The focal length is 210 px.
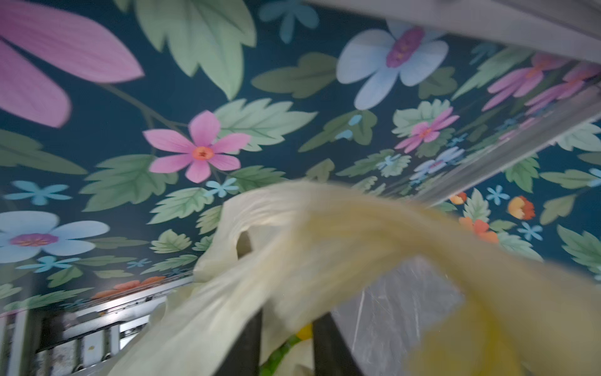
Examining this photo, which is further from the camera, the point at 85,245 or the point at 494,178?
the point at 494,178

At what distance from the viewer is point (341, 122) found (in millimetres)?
178

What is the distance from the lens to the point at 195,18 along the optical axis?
8.6 centimetres

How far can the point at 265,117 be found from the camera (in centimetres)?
14.5

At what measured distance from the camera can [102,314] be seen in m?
0.320

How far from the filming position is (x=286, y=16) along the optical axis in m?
0.096

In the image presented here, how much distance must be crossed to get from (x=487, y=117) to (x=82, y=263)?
51.0 centimetres

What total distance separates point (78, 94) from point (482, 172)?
1.892 feet

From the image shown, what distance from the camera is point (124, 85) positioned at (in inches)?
3.87

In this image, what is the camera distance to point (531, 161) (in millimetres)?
359

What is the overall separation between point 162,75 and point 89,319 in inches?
15.53

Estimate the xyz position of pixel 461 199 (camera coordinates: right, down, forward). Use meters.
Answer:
(0.383, 0.019, 0.461)

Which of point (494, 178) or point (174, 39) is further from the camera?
point (494, 178)

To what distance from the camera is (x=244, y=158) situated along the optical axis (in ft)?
0.577

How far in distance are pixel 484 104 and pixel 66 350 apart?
23.52 inches

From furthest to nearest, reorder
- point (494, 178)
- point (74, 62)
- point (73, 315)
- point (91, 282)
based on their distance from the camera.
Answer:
point (494, 178)
point (73, 315)
point (91, 282)
point (74, 62)

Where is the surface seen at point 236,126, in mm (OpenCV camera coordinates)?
(-35, -41, 143)

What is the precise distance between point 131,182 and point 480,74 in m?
0.300

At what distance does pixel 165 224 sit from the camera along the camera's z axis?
0.223 m

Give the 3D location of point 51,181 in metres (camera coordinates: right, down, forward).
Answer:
(-0.148, -0.005, 0.131)

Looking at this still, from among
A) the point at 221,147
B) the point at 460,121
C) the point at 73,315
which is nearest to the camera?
the point at 221,147

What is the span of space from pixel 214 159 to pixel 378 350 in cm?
40.9

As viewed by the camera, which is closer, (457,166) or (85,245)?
(85,245)
